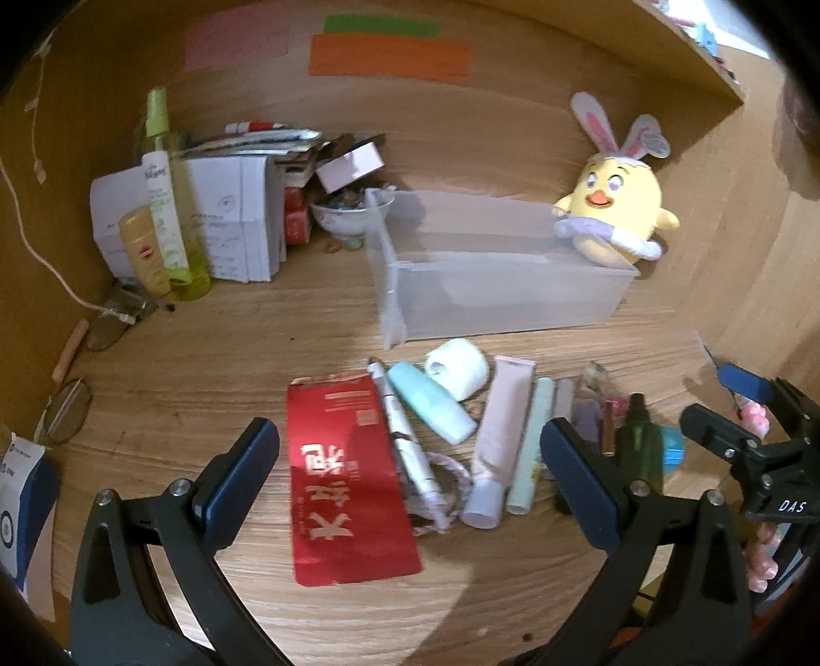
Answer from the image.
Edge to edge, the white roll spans 0.040 meters.
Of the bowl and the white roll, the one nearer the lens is the white roll.
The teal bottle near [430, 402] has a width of 0.026 meters.
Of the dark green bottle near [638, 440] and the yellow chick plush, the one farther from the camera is the yellow chick plush.
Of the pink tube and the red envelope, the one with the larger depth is the pink tube.
